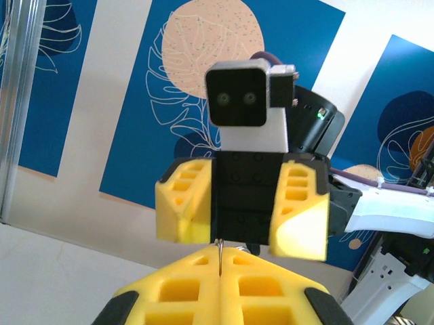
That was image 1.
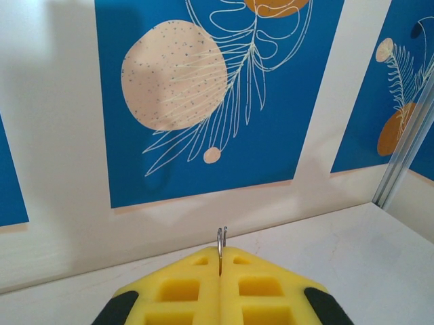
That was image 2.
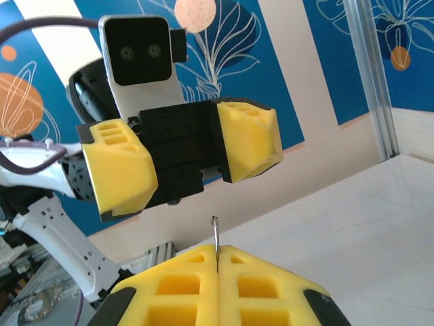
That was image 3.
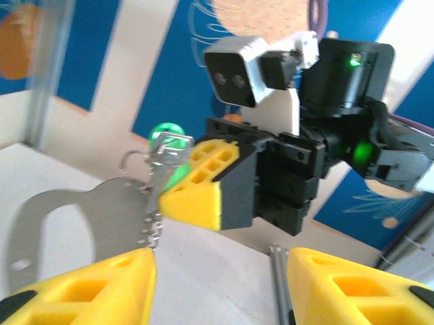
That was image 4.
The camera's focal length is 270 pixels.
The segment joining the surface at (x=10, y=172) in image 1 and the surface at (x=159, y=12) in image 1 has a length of 21 in.
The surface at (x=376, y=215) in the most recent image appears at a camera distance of 28 in.
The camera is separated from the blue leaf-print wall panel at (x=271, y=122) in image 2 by 21 in.
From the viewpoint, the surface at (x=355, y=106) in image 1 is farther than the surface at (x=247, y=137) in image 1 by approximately 18 in.
